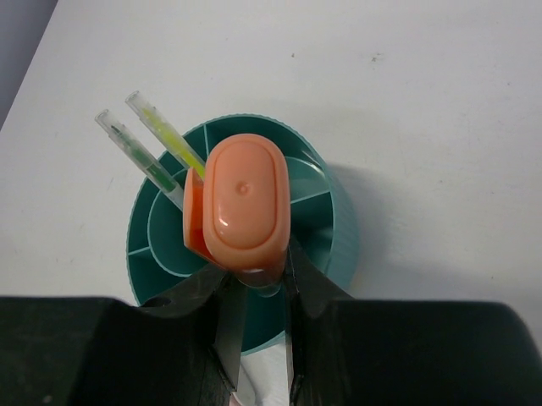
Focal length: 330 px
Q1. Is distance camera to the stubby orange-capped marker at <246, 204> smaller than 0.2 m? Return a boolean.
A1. true

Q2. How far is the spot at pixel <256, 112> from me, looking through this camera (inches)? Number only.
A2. 13.0

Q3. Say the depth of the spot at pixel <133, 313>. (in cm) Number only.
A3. 4.1

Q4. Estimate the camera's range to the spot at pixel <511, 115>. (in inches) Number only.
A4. 9.3

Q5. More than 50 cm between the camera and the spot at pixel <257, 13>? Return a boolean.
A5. false

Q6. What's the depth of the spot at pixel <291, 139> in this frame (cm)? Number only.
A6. 21.0

